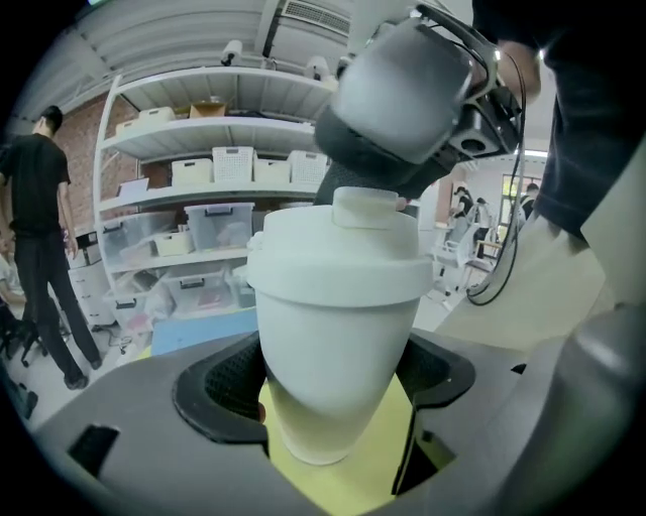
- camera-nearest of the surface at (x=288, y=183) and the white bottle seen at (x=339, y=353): white bottle seen at (x=339, y=353)
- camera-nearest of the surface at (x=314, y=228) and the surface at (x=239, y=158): surface at (x=314, y=228)
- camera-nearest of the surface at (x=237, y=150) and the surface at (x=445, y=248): surface at (x=237, y=150)
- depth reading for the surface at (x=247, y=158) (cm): 79.2
